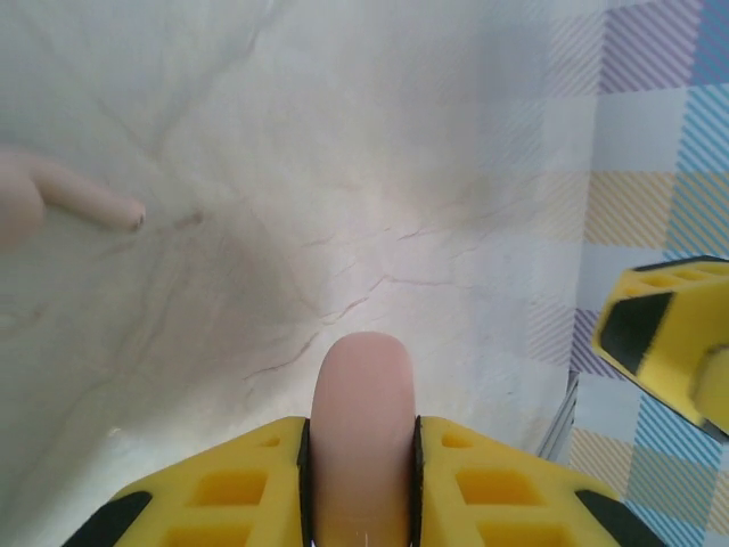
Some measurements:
what depth is the point at x=656, y=233 at
Give it in mm. Answer: about 513 millimetres
Please compare the point at x=95, y=377 and the point at x=115, y=506 and say which is nearer to the camera. Answer: the point at x=115, y=506
Give me the depth of the point at x=627, y=471. Give it in mm. Answer: about 595 millimetres
How far is the point at x=656, y=233 to the point at x=95, y=377 (mm)? Answer: about 587 millimetres
In three-dimensional space, how far apart are the point at x=583, y=373 and the point at x=268, y=187 (mm)? Answer: about 603 millimetres
